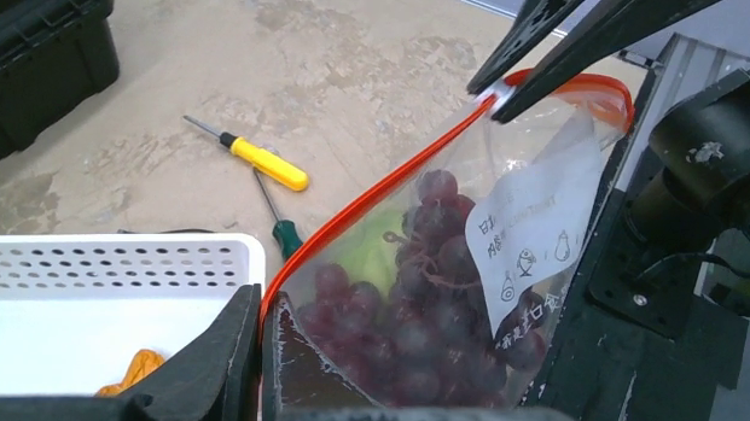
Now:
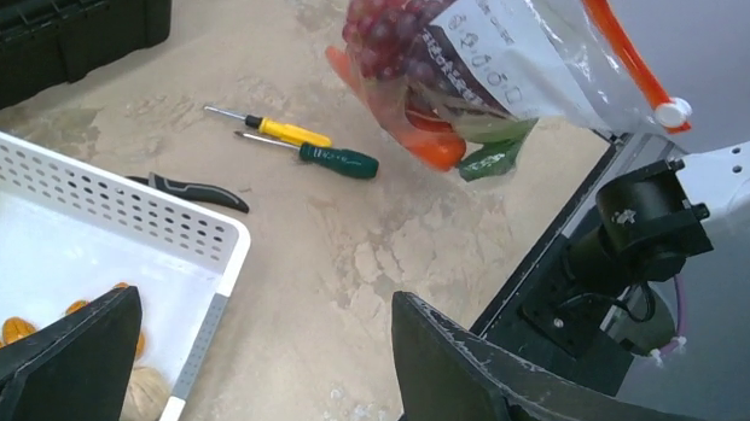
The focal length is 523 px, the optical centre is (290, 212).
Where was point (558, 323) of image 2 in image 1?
[640, 300]
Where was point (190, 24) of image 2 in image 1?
[141, 56]
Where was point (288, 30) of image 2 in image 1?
[249, 35]
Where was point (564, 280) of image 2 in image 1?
[633, 244]
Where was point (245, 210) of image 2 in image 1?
hidden
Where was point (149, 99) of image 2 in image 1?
[108, 148]
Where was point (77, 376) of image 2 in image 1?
on the gripper
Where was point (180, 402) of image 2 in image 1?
out of view
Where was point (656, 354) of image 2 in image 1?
out of view
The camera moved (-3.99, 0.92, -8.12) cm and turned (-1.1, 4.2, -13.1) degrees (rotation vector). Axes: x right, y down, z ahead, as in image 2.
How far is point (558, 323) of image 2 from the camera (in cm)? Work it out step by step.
Same point in image 1: (640, 300)
Lens distortion: small
Without the rotation = (640, 300) rotated by (1.1, -4.2, 13.1) degrees = (560, 355)
Disparity in y = 355 - 323 = 32 px
Pixels from centre = 355 - 212 = 143 px
Depth = (focal length * move down - pixels from centre * move ahead) / disparity = (523 * 0.92 - 143 * (-8.12)) / 32 = (481.16 - (-1161.16)) / 32 = 1642.32 / 32 = 51.3 cm
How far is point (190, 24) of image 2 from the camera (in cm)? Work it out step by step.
Same point in image 1: (141, 56)
Lens distortion: small
Without the rotation = (141, 56) rotated by (1.1, -4.2, 13.1) degrees = (140, 7)
Disparity in x = 140 - 190 = -50 px
Pixels from centre = 140 - 290 = -150 px
Depth = (focal length * move right - pixels from centre * move ahead) / disparity = (523 * (-3.99) - (-150) * (-8.12)) / (-50) = (-2086.77 - 1218) / (-50) = -3304.77 / (-50) = 66.1 cm
